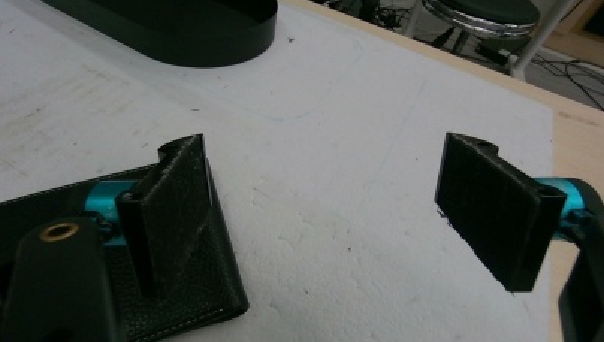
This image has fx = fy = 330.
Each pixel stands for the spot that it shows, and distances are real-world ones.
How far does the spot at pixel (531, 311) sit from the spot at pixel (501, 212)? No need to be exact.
Straight line: 14 centimeters.
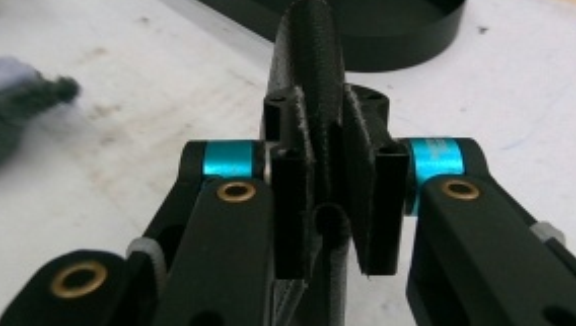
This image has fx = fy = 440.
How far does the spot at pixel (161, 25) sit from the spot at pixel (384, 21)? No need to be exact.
Straight line: 18 centimeters.
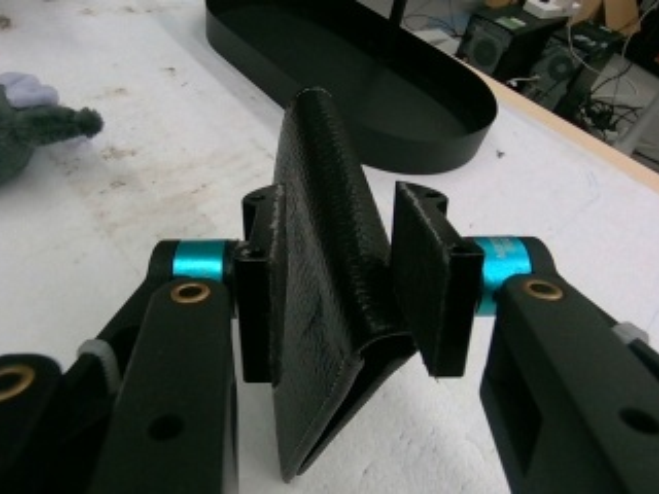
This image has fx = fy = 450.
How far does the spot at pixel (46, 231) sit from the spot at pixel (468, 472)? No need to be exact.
Straight line: 24 centimeters.
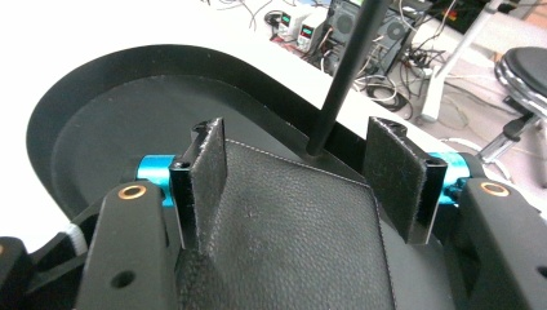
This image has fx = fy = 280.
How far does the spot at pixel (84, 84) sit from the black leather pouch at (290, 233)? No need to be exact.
Straight line: 17 centimeters.
